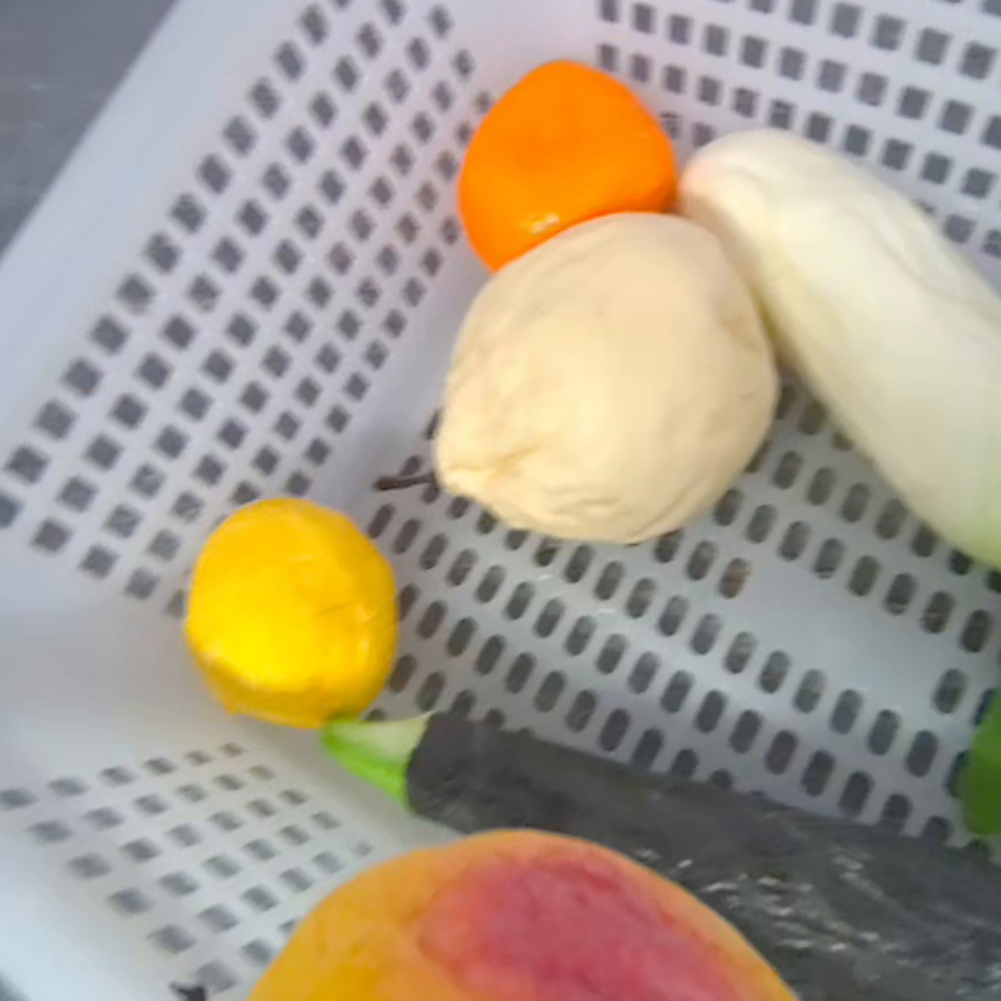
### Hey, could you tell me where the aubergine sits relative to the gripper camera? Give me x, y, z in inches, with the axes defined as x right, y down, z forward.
2.0, 2.7, 7.7

